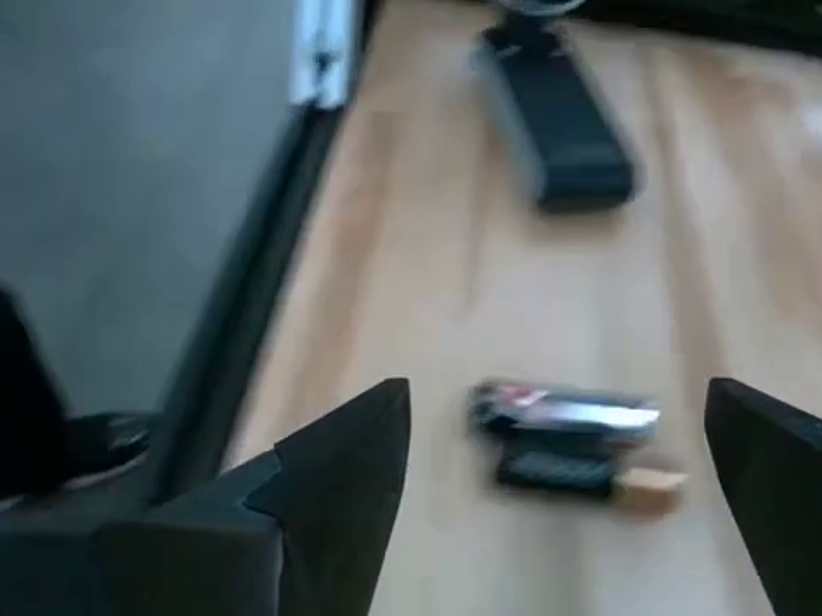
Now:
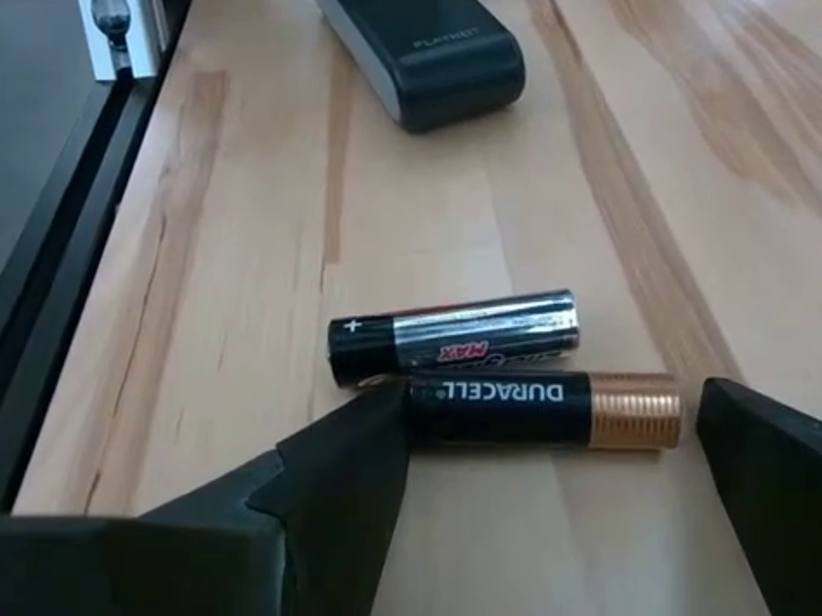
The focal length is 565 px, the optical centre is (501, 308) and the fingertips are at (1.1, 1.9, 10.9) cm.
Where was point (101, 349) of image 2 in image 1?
[296, 355]
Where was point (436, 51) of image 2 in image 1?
[577, 159]
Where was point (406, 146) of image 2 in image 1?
[534, 222]
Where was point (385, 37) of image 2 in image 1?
[539, 137]
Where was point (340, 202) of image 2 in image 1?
[479, 260]
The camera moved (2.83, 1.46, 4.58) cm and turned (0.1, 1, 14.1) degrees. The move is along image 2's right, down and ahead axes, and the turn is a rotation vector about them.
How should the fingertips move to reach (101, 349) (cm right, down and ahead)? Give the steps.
In image 1: (296, 355)
Lens distortion: small
With the camera's turn undone = (296, 355) rotated by (-0.1, -1, -14.1) degrees = (303, 406)
Disparity in x = 303 - 101 = 202 px
Pixels from centre = 303 - 501 = -198 px
Depth = (focal length * move right - pixels from centre * move ahead) / disparity = (565 * 2.83 - (-198) * 4.58) / 202 = (1598.95 - (-906.84)) / 202 = 2505.79 / 202 = 12.4 cm
Right of the camera = (x - centre x) * depth / focal length = (101 - 501) * 12.4 / 565 = -8.8 cm
Down from the camera = (y - centre y) * depth / focal length = (349 - 308) * 12.4 / 565 = 0.9 cm
From the fingertips = (right, down, depth) - fingertips = (-8.8, 0.9, 12.4) - (1.1, 1.9, 10.9) = (-9.9, -1.0, 1.5) cm
Between the fingers? no
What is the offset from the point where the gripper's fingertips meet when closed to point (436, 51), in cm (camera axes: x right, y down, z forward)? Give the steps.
In image 1: (577, 159)
Lens distortion: small
With the camera's turn undone = (577, 159) rotated by (-0.1, -1, -14.1) degrees = (529, 147)
Disparity in y = 147 - 51 = 96 px
Pixels from centre = 147 - 308 = -161 px
Depth = (focal length * move down - pixels from centre * move ahead) / disparity = (565 * 1.46 - (-161) * 4.58) / 96 = (824.9 - (-737.38)) / 96 = 1562.28 / 96 = 16.3 cm
Right of the camera = (x - centre x) * depth / focal length = (436 - 501) * 16.3 / 565 = -1.9 cm
Down from the camera = (y - centre y) * depth / focal length = (51 - 308) * 16.3 / 565 = -7.4 cm
From the fingertips = (right, down, depth) - fingertips = (-1.9, -7.4, 16.3) - (1.1, 1.9, 10.9) = (-3.0, -9.3, 5.4) cm
Between the fingers? no
